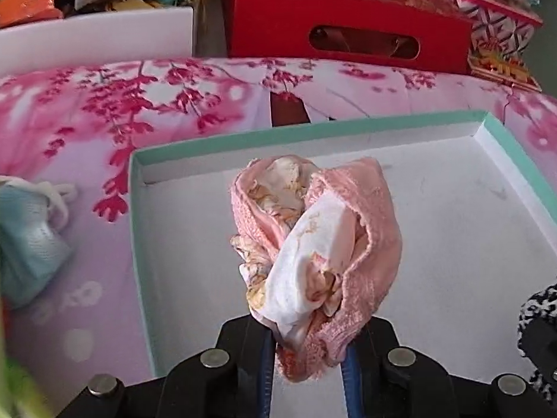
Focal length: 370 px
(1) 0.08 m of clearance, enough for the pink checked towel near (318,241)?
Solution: Yes
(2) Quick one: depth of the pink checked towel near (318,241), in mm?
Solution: Around 86 mm
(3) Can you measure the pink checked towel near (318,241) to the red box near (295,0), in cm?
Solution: Around 36.5 cm
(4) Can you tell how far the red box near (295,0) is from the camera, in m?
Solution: Around 0.368 m
